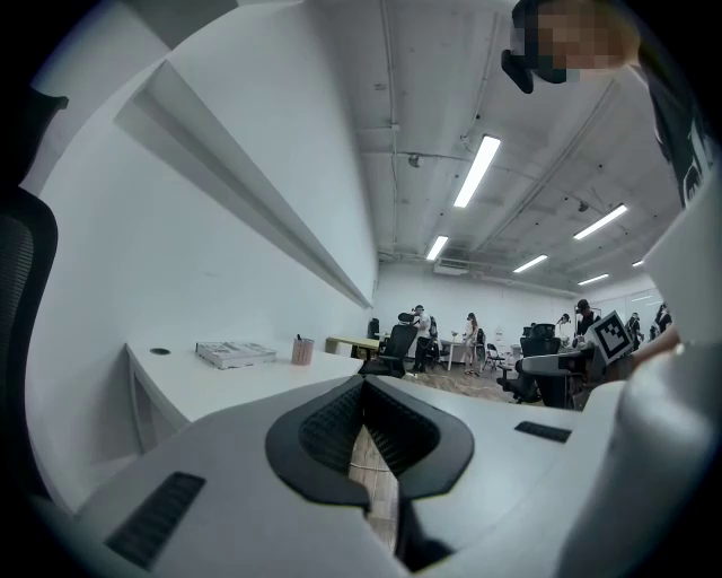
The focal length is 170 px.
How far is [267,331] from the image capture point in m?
0.973

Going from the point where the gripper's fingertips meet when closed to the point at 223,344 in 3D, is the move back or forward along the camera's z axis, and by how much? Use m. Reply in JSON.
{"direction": "forward", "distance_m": 0.407}

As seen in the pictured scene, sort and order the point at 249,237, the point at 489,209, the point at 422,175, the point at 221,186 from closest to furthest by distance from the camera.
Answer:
the point at 221,186
the point at 249,237
the point at 422,175
the point at 489,209

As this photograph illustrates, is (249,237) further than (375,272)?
No

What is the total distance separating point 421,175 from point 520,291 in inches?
214.12

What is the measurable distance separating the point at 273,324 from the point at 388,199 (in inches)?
117.80

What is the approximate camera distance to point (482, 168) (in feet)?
5.167

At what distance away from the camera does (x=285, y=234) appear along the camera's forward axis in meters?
1.055

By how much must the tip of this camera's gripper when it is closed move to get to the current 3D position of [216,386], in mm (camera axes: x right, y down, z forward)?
(-353, 176, 185)

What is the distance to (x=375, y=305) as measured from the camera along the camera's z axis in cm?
542.6

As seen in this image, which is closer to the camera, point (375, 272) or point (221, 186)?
point (221, 186)

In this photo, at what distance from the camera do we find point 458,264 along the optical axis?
16.048 ft

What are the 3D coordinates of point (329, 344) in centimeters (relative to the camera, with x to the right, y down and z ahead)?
(-42.7, 73.5, 218.9)

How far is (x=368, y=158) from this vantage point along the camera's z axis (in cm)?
214.8

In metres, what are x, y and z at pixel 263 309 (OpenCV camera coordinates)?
(-0.585, 0.118, 0.924)

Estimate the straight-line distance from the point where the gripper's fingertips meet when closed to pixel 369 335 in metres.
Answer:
5.317

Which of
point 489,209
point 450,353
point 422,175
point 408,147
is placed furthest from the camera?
point 450,353

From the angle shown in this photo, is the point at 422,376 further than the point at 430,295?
No

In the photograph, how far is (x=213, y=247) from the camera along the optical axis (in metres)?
0.563

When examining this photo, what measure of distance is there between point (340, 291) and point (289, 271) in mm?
1294

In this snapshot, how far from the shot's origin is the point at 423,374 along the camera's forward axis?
3.496 m

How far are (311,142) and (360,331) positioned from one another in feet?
12.997

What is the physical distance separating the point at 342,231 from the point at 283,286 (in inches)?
35.59

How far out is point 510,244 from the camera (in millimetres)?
3999

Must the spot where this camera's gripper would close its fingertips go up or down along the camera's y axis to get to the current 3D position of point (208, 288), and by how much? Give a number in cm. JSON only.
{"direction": "up", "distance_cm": 6.0}

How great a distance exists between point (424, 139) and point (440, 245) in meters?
2.355

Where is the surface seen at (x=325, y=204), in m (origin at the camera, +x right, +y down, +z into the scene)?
(-0.282, -0.660, 1.219)
